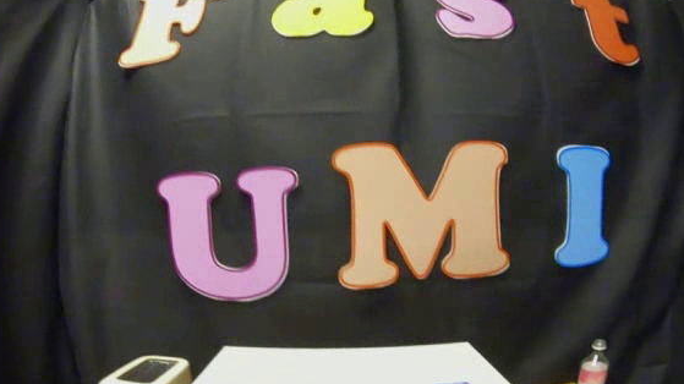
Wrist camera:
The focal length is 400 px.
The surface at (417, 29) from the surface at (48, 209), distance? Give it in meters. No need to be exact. ~0.96 m
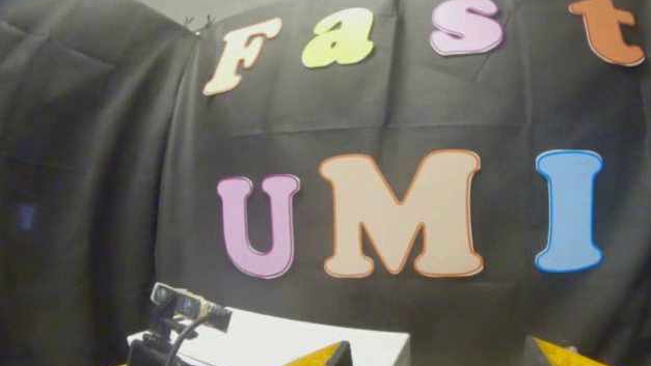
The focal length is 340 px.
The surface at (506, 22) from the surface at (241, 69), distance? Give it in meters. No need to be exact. ~0.78 m
